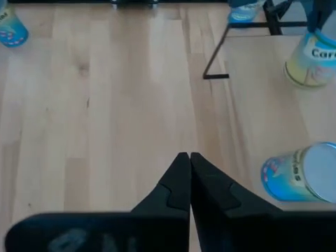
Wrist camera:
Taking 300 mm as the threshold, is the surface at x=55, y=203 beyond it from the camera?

yes

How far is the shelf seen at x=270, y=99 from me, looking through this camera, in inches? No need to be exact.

About 15 in.

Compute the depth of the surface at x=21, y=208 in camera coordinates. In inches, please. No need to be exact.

Depth: 17 in.

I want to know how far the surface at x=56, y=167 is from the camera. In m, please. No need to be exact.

0.46 m from the camera.

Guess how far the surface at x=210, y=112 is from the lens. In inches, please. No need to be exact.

21 in from the camera.

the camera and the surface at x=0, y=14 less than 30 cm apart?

no

